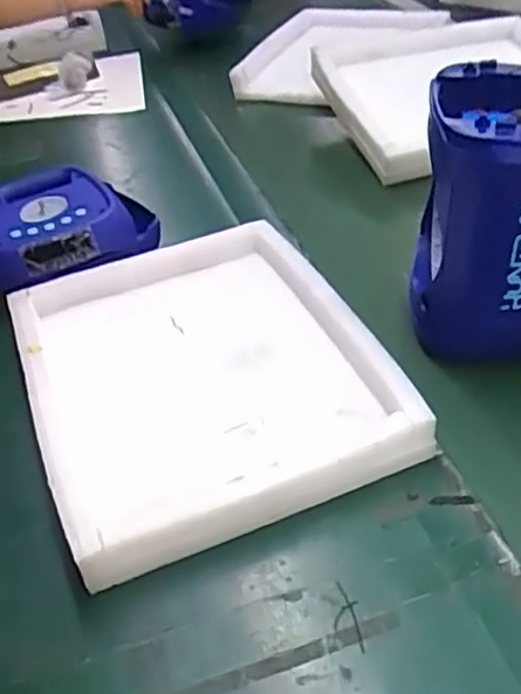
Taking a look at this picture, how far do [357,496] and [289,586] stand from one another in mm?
95

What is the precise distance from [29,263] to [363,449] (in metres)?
0.409

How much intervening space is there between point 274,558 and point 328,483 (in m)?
0.067

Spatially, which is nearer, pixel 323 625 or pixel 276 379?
pixel 323 625

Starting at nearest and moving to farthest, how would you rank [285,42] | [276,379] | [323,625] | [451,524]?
[323,625] < [451,524] < [276,379] < [285,42]

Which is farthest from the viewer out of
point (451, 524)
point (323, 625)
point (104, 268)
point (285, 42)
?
point (285, 42)

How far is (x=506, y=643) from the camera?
441 millimetres

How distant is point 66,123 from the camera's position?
3.933 ft

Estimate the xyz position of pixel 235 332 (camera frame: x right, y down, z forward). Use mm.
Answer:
(-23, -13, 670)

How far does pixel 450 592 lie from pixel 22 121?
1.053 meters

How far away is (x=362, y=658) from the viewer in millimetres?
444

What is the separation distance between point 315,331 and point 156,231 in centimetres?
27.0

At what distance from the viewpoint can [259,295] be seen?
0.711 metres

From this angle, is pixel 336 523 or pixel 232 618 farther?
pixel 336 523

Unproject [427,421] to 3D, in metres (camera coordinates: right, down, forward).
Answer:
(0.129, 0.058, 0.540)

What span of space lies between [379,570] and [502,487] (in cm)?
28.8

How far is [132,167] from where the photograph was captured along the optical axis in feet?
3.374

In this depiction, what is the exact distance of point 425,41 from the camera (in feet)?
3.940

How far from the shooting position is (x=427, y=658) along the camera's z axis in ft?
1.433

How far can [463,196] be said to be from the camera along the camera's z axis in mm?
560

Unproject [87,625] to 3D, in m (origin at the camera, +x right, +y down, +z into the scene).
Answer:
(-0.119, 0.192, 0.487)

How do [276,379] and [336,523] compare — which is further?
[276,379]

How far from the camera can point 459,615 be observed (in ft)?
1.502
